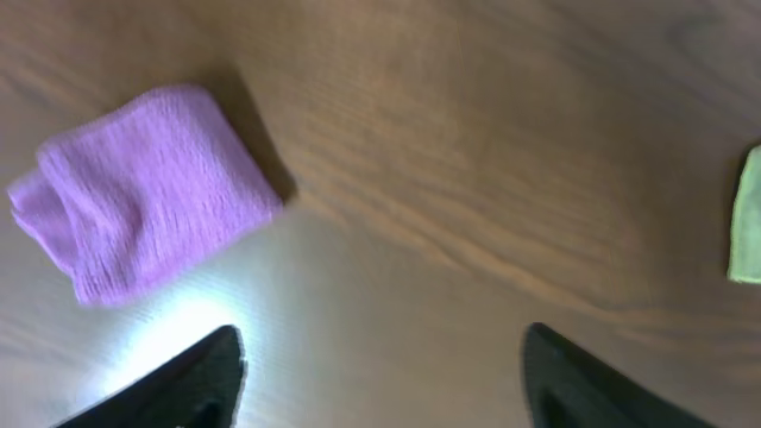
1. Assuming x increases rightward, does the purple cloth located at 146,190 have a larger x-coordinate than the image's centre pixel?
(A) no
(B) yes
A
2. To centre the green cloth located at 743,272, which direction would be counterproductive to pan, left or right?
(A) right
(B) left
B
